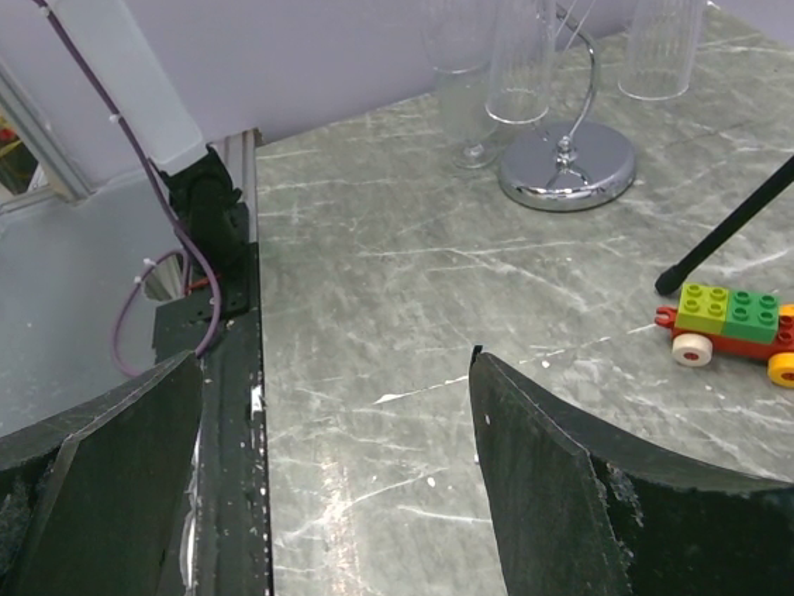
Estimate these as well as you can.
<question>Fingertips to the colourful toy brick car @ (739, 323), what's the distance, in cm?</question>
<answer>38.6 cm</answer>
